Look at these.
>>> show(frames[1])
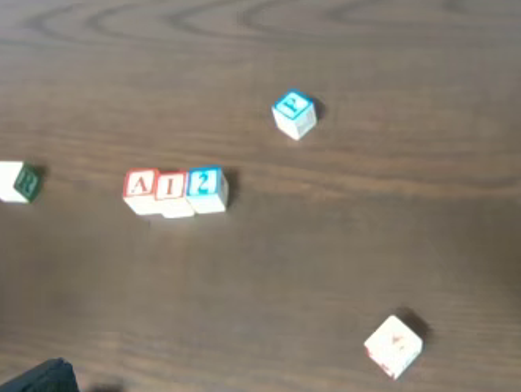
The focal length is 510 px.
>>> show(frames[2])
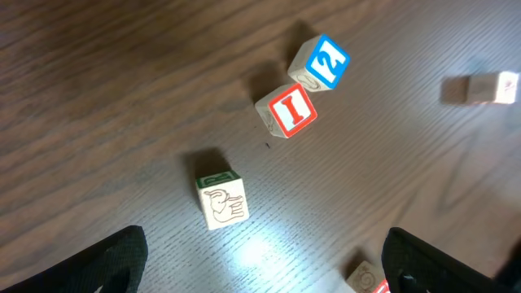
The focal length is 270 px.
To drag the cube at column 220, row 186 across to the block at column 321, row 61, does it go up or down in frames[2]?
up
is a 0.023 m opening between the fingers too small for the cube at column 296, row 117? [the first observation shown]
yes
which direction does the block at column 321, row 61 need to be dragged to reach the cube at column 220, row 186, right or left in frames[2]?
left
